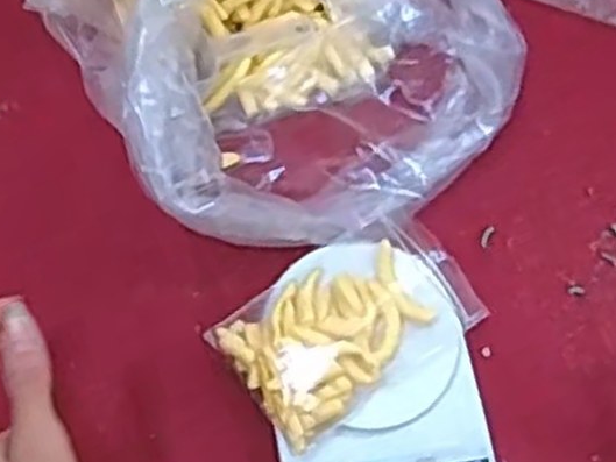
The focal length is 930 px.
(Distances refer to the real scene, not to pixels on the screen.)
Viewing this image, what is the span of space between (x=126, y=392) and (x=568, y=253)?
31.2cm

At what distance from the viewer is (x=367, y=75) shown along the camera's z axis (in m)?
0.656

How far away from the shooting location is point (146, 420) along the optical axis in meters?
0.605

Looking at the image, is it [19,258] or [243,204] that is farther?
[19,258]

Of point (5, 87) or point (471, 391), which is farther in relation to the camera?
point (5, 87)

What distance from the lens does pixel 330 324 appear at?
0.574 meters

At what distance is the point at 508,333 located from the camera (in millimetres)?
626

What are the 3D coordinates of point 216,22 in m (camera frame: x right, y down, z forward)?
(-0.065, -0.148, 0.649)

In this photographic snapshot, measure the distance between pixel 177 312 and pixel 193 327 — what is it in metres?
0.015

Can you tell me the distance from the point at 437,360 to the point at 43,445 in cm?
25.6

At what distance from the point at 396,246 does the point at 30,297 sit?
0.824 ft

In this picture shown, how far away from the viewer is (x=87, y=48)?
0.650m

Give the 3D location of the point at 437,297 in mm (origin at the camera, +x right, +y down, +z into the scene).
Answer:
(80, 41, 594)

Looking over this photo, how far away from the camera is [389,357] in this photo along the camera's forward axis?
575 mm

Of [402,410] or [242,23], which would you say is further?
[242,23]

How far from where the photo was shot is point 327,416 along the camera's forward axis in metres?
0.561

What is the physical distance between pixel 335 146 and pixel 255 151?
0.188 ft

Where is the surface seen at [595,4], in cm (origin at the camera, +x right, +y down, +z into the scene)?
(21.4, -17.0, 70.1)

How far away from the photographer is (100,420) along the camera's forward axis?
603 millimetres

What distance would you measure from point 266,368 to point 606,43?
1.131 feet

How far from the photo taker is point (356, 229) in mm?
608
